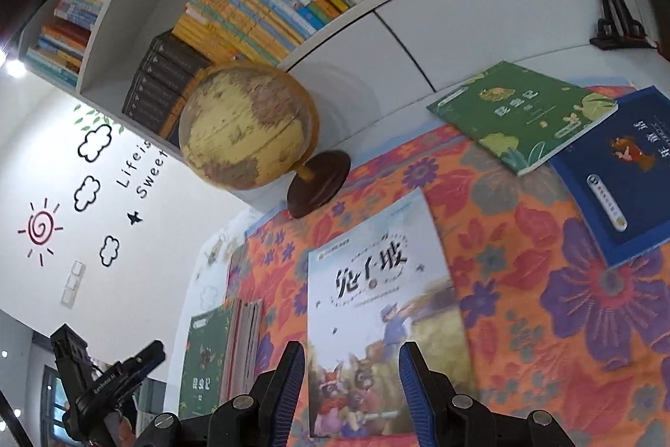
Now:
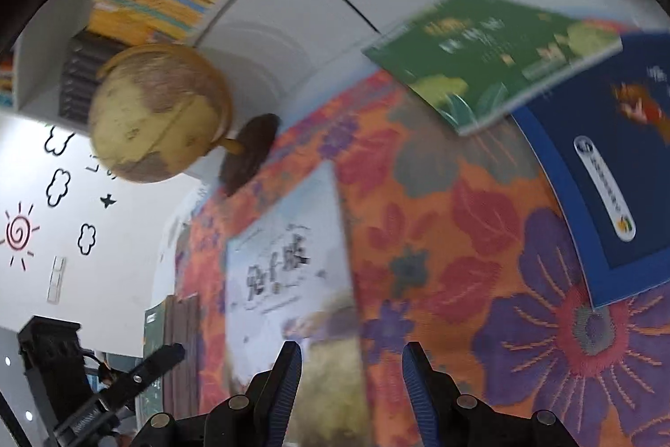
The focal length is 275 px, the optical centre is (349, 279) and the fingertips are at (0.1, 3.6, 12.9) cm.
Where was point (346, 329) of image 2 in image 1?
[447, 305]
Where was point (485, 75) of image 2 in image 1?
[530, 135]
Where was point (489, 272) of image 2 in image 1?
[545, 257]
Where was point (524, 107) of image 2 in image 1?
[555, 156]
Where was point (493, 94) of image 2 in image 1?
[538, 149]
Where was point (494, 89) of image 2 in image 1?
[539, 146]
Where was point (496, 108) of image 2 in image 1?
[541, 158]
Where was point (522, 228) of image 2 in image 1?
[561, 230]
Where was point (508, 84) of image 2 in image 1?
[547, 142]
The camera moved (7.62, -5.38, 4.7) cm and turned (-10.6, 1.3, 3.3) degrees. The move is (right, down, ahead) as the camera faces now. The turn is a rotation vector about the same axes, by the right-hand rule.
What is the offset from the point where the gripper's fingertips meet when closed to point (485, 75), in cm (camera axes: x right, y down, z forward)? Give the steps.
In image 1: (530, 135)
Lens distortion: too large to triangulate
Estimated depth ~ 12.6 cm
Right of the camera ~ 8.9 cm
Down from the camera ~ -13.3 cm
From the fingertips = (right, down, depth) - fingertips = (8.9, -13.3, 12.6) - (0.1, 3.6, 12.9) = (8.8, -16.9, -0.3) cm
Between the fingers? no
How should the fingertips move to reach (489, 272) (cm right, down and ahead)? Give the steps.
In image 1: (545, 257)
Lens distortion: too large to triangulate
Estimated depth ~ 12.0 cm
Right of the camera ~ 6.7 cm
Down from the camera ~ -0.4 cm
From the fingertips = (right, down, depth) - fingertips = (6.7, -0.4, 12.0) - (0.1, 3.6, 12.9) = (6.6, -4.0, -0.9) cm
Between the fingers? no
